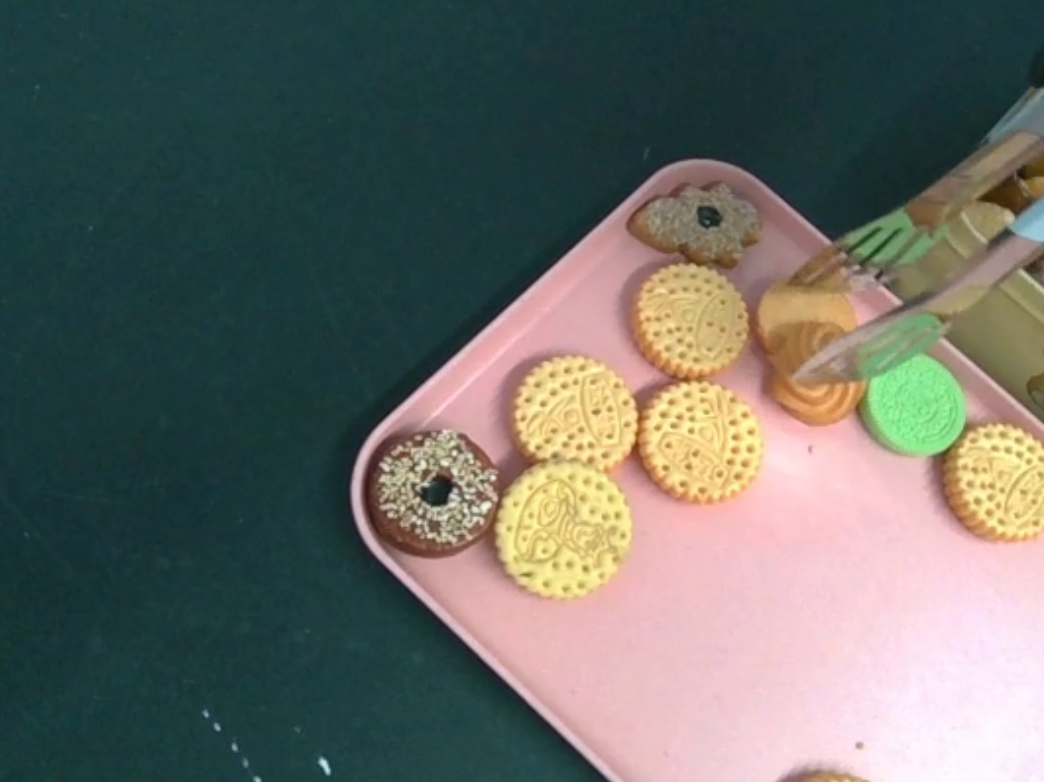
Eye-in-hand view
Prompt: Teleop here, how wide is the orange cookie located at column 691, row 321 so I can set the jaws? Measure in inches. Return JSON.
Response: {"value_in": 1.8}

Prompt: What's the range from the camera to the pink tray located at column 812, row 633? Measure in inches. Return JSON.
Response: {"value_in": 12.3}

